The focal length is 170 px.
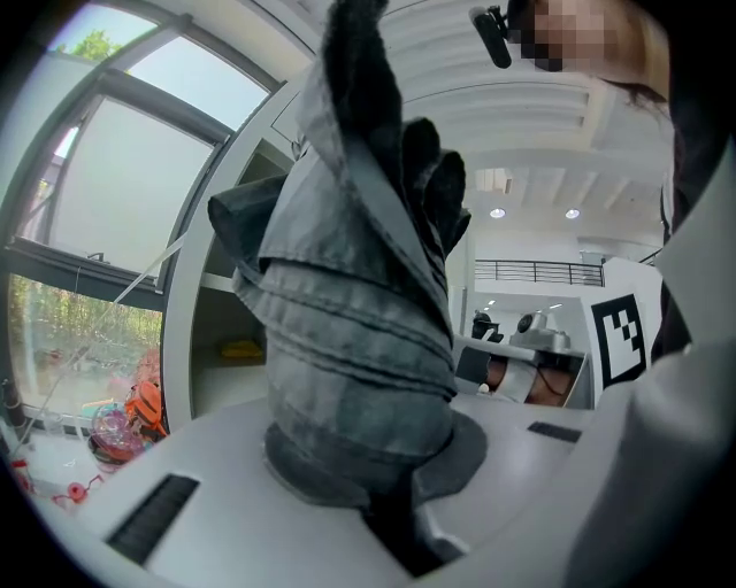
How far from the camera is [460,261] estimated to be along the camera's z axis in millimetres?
273

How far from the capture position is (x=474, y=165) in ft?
4.21

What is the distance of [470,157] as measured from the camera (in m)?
1.20

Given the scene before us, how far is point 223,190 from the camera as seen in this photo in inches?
6.33

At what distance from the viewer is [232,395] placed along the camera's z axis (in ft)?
0.82

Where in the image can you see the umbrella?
(358, 311)

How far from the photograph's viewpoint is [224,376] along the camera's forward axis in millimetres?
311

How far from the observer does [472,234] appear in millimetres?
271

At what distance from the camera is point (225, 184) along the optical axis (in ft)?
0.53

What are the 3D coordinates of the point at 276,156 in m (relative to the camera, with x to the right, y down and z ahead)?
(-0.151, -0.227, 0.223)
